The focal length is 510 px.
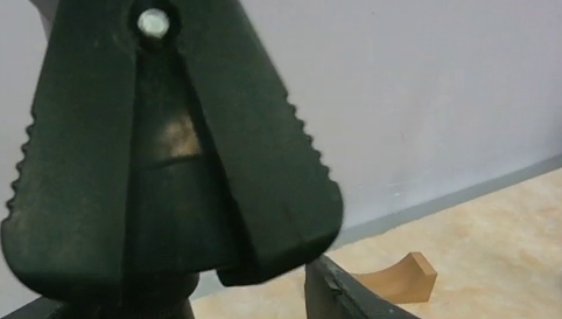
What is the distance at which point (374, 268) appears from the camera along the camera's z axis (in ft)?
1.246

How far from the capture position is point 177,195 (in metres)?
0.069

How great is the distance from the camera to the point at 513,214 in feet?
1.567

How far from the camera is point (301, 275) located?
1.185 ft

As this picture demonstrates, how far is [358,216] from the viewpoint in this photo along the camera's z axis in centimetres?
45.5

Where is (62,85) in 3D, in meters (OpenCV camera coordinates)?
(-0.030, -0.010, 0.067)

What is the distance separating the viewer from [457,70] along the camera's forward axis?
46.1 cm

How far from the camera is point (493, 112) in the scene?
0.527 m

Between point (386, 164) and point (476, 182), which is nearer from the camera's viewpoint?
point (386, 164)

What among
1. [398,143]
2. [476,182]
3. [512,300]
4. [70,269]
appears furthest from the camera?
[476,182]

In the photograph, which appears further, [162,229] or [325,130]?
[325,130]

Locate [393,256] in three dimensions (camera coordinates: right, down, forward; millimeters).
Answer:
(85, 75, 396)

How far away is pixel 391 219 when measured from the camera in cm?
46.5

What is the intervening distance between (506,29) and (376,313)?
17.39 inches

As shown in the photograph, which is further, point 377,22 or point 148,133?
point 377,22

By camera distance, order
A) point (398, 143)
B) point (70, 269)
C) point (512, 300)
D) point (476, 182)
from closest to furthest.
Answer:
point (70, 269) < point (512, 300) < point (398, 143) < point (476, 182)

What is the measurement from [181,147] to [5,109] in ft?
0.690

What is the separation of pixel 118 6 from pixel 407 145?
1.352 feet

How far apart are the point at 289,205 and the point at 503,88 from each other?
1.641 feet

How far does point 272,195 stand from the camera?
68mm

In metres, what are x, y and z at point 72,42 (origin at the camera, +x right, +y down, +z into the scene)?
(-0.030, -0.017, 0.070)

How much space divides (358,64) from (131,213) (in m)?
0.334
